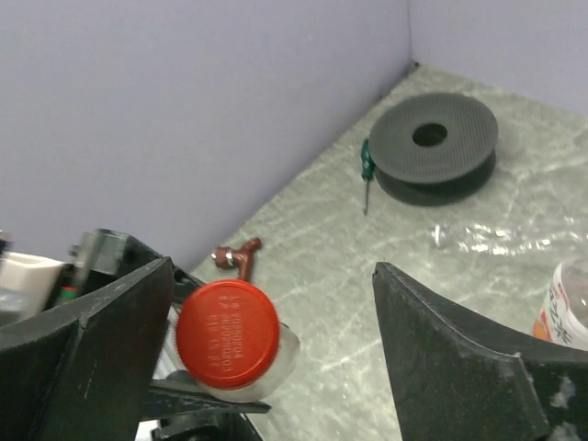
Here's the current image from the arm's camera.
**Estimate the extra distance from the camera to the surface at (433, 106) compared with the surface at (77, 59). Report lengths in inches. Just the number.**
7.8

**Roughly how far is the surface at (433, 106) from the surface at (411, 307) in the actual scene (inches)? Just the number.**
25.6

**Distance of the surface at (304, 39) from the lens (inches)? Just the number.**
26.5

